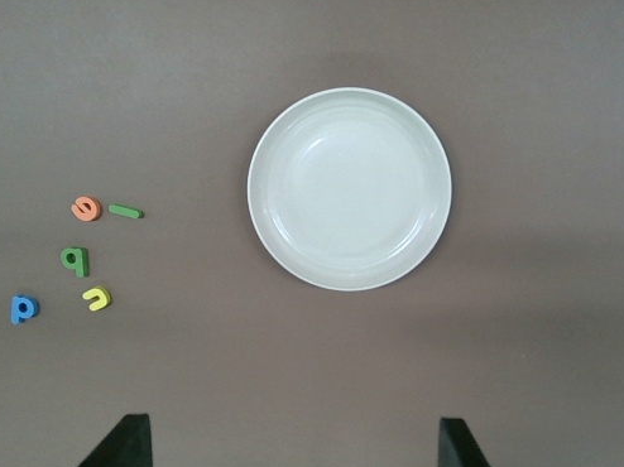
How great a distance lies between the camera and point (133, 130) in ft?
1.666

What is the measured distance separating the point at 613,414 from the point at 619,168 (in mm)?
276

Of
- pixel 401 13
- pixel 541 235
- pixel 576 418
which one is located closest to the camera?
pixel 401 13

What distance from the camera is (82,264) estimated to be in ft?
1.752

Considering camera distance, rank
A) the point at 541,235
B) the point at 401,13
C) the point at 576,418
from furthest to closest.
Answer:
the point at 576,418, the point at 541,235, the point at 401,13

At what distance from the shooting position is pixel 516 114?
1.553 ft

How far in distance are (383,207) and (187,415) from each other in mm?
333

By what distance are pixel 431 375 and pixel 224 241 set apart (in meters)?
0.271

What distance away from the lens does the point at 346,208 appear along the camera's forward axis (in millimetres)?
501

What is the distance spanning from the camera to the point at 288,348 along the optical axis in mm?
543

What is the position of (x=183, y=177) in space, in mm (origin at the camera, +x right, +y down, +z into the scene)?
(-132, -58, 513)

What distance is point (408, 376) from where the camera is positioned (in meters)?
0.537

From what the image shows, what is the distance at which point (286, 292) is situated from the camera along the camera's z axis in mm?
530

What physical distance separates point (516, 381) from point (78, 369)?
0.499m

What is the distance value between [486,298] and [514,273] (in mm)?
39

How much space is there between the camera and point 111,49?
0.493 metres

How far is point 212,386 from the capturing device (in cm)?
56.0

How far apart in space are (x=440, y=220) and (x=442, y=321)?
0.386ft

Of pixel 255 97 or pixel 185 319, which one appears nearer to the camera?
pixel 255 97

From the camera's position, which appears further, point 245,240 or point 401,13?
point 245,240

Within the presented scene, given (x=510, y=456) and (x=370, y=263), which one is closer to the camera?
(x=370, y=263)

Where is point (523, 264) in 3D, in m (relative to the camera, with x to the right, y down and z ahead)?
(0.222, 0.033, 0.502)

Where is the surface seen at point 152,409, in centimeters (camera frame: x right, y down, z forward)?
(-18.8, 20.8, 57.3)
